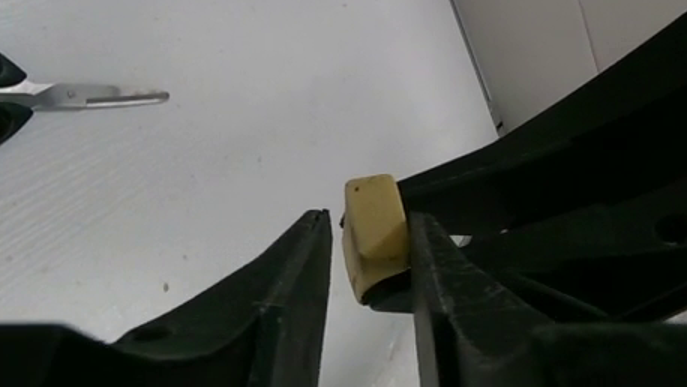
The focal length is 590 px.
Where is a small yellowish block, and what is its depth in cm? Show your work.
Pixel: (375, 218)
Endpoints: (366, 177), (382, 281)
Size in the image = √((382 - 366)² + (281 - 177)²) = 105 px
Actual size ≈ 2.7 cm
Depth = focal length × actual size / size in the image = 590 × 2.7 / 105 = 15.2 cm
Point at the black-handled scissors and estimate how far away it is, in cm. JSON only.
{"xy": [2, 93], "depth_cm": 31.9}
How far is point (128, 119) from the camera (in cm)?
38.5
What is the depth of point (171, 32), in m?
0.42
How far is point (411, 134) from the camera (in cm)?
67.7
